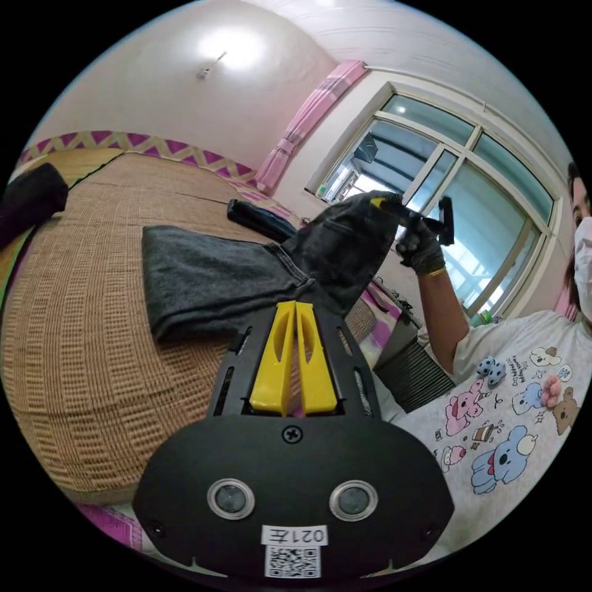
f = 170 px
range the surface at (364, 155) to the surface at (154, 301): 229.1 cm
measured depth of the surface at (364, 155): 146.8 cm
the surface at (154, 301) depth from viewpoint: 15.1 cm
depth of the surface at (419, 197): 99.2 cm
